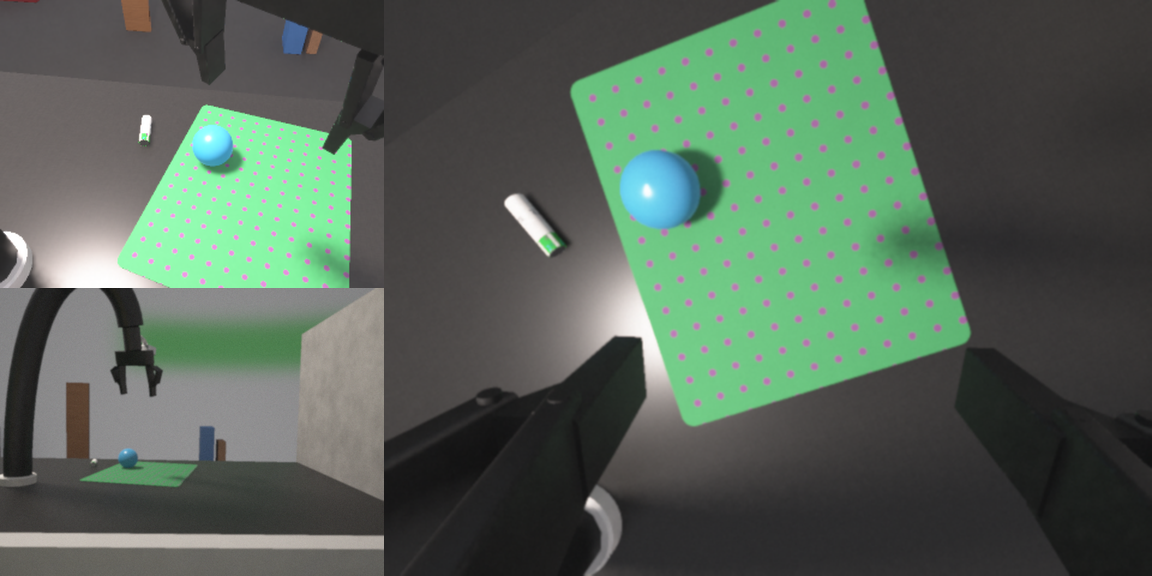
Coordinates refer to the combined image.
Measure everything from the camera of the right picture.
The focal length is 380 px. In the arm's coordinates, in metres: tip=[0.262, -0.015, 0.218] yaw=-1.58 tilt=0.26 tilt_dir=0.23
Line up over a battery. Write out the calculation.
Battery: pixel (535, 225)
Where the gripper would land: (797, 303)
Offset right in the image ≈ -0.249 m
Offset up in the image ≈ 0.066 m
Image right, in the arm's axes = (cos(yaw), sin(yaw)) = (cos(-1.58), sin(-1.58)) = (-0.009, -1.000)
Image up, in the arm's axes = (-sin(yaw), cos(yaw)) = (1.000, -0.009)
Move = offset right × image right + offset up × image up = -0.249 × (-0.009, -1.000) + 0.066 × (1.000, -0.009) = (0.068, 0.248) m
Target = tip + move = (0.262, -0.015) + (0.068, 0.248) = (0.330, 0.233) m
Distance to move = √(0.068² + 0.248²) = 0.257 m
Already lined up (within 0.02 m)? 0.257 ≥ 0.02, so no
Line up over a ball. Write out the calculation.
Ball: pixel (660, 188)
Where the gripper would land: (797, 303)
Offset right in the image ≈ -0.112 m
Offset up in the image ≈ 0.092 m
Image right, in the arm's axes = (cos(yaw), sin(yaw)) = (cos(-1.58), sin(-1.58)) = (-0.009, -1.000)
Image up, in the arm's axes = (-sin(yaw), cos(yaw)) = (1.000, -0.009)
Move = offset right × image right + offset up × image up = -0.112 × (-0.009, -1.000) + 0.092 × (1.000, -0.009) = (0.093, 0.111) m
Target = tip + move = (0.262, -0.015) + (0.093, 0.111) = (0.355, 0.096) m
Distance to move = √(0.093² + 0.111²) = 0.145 m
Already lined up (within 0.02 m)? 0.145 ≥ 0.02, so no
